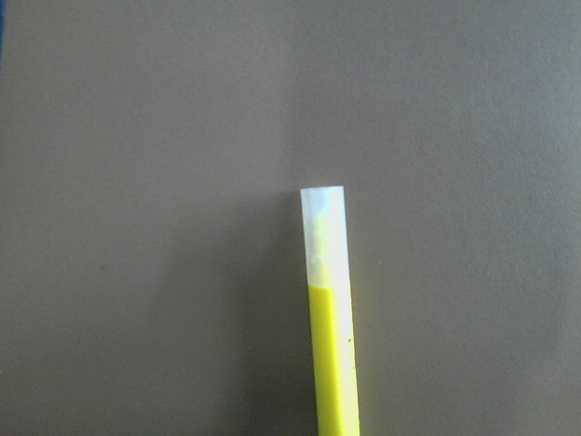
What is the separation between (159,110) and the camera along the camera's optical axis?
6.18 inches

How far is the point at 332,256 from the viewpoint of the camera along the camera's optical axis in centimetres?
14.8

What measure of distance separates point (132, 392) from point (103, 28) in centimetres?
14.0

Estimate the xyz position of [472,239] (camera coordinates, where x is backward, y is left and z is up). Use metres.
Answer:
(-0.160, -0.069, -0.009)

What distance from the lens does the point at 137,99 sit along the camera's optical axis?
6.17 inches

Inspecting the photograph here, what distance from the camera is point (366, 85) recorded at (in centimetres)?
15.6

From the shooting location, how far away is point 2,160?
0.521 feet

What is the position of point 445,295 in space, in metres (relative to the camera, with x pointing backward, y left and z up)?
(-0.161, -0.059, -0.030)

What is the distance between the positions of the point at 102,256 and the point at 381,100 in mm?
122

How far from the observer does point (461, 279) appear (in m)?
0.16

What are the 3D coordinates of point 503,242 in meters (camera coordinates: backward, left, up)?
(-0.160, -0.081, -0.010)

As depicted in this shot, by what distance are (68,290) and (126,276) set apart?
2.3cm

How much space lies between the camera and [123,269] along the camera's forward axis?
0.16 metres

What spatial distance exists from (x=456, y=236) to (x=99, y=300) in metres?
0.14

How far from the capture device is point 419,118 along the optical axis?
0.16 m

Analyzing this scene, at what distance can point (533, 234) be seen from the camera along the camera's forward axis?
160 millimetres

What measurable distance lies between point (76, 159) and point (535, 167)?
0.567 ft

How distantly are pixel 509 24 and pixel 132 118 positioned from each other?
0.14 meters
